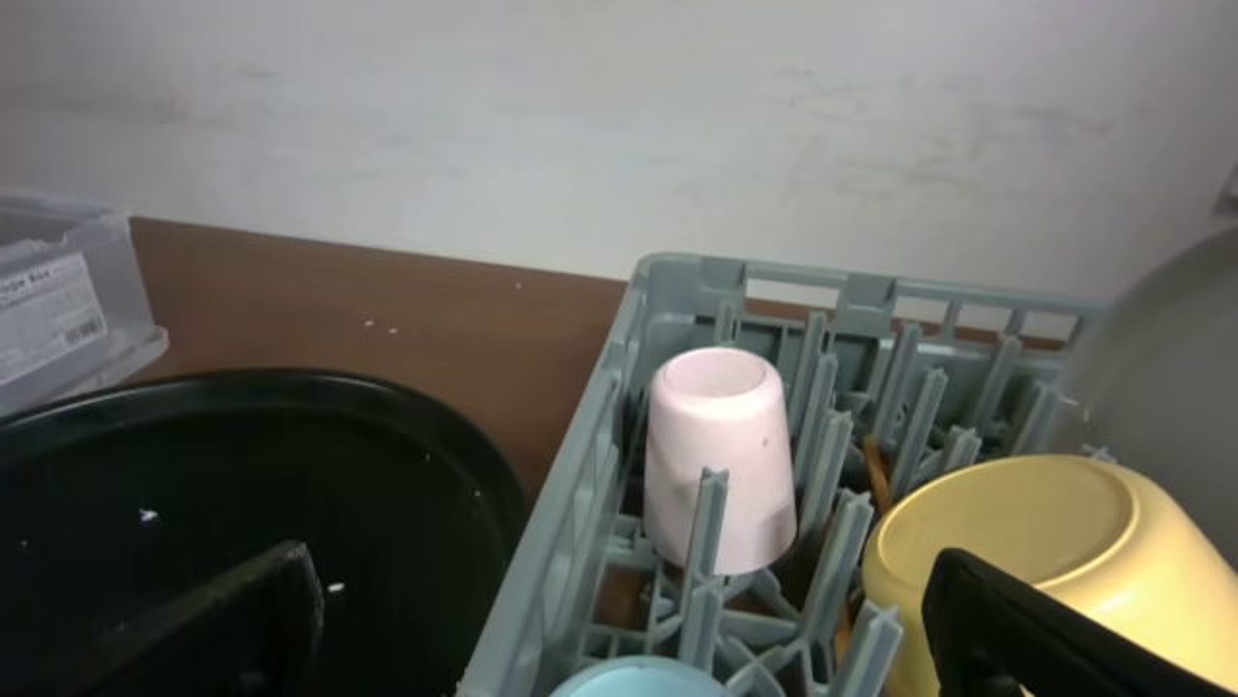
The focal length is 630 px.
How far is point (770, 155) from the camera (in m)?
0.563
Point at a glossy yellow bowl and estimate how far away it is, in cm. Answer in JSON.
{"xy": [1059, 515], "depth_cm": 20.1}
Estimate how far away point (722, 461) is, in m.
0.266
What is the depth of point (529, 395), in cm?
45.3
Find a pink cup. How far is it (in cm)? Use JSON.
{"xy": [716, 395], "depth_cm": 26.3}
